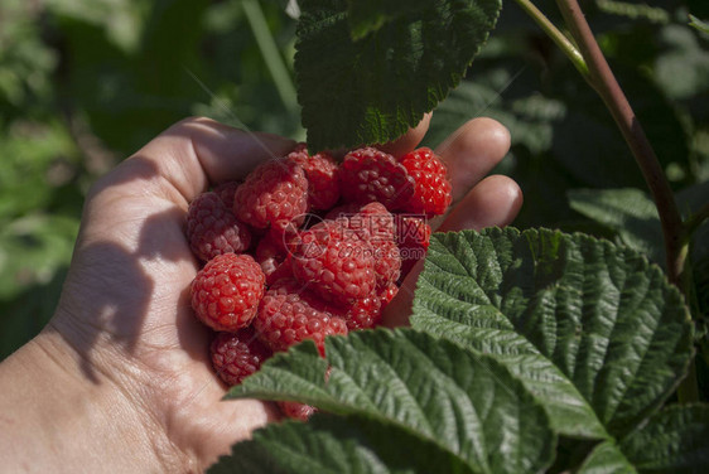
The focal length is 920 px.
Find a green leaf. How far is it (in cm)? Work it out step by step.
Position in the image: (560, 322)
Edge pixels: (427, 259), (681, 375)
Size in the image = √((681 - 427)² + (375 - 259)²) = 279 px
Physical size ≈ 5.5 cm
Depth = focal length × physical size / size in the image = 920 × 5.5 / 279 = 18.1 cm
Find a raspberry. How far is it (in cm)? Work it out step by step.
Position in the image: (295, 318)
Edge pixels: (259, 309), (346, 328)
Size in the image = √((346 - 259)² + (328 - 309)²) = 89 px
Physical size ≈ 2.3 cm
Depth = focal length × physical size / size in the image = 920 × 2.3 / 89 = 23.8 cm
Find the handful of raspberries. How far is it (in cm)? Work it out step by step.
Position in the image: (308, 250)
Edge pixels: (202, 320), (439, 159)
Size in the image = √((439 - 202)² + (320 - 159)²) = 287 px
Physical size ≈ 7.7 cm
Depth = focal length × physical size / size in the image = 920 × 7.7 / 287 = 24.7 cm
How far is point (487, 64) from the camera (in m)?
0.275
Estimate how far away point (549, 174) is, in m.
0.269
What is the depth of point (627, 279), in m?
0.180
